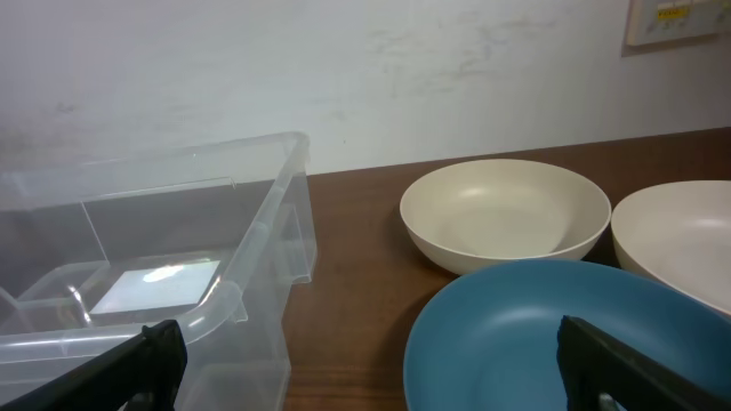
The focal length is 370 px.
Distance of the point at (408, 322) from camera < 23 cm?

No

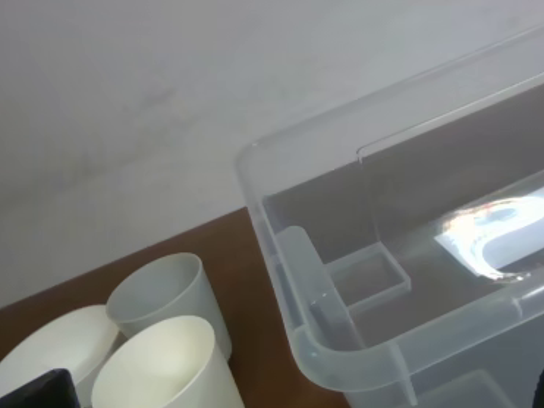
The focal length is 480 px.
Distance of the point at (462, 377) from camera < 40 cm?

Yes

